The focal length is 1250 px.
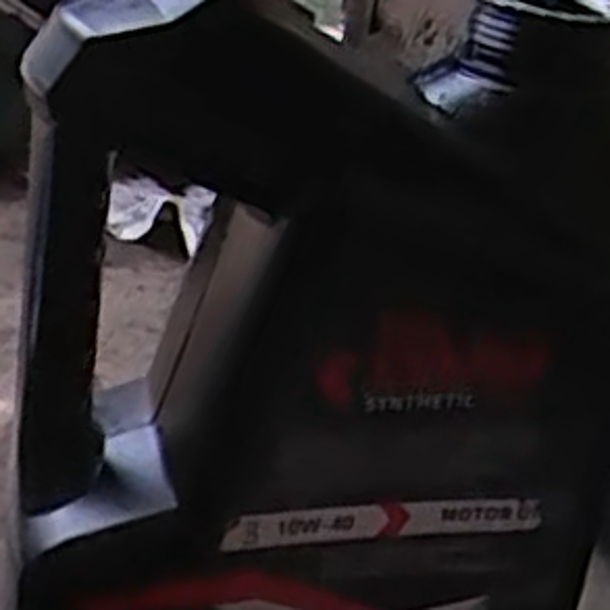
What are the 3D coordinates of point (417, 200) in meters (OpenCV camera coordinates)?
(0.034, -0.032, 0.384)

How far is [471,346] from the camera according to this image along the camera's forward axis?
39.8cm

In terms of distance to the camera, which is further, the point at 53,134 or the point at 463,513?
the point at 463,513

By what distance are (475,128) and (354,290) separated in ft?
0.203

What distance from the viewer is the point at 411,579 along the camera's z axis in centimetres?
43.3

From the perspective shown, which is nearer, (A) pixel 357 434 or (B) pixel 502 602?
(A) pixel 357 434

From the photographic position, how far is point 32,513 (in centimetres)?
41.8

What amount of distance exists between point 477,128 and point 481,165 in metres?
0.012

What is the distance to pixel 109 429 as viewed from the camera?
1.445 feet

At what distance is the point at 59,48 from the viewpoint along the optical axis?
354 millimetres

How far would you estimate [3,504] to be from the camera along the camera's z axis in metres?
0.602

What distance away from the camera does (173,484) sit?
419mm

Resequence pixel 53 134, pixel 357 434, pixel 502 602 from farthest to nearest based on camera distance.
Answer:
pixel 502 602 > pixel 357 434 > pixel 53 134

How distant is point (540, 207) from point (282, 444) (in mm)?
110

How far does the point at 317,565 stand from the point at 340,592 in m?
0.015

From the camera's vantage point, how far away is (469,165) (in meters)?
0.385

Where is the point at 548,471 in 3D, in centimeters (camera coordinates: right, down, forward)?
(8.0, 5.5, 41.9)

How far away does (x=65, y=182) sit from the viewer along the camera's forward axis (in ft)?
1.249

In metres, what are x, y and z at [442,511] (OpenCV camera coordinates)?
(0.045, 0.069, 0.422)

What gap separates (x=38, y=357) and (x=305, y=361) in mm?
91

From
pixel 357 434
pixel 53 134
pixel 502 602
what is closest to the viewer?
pixel 53 134
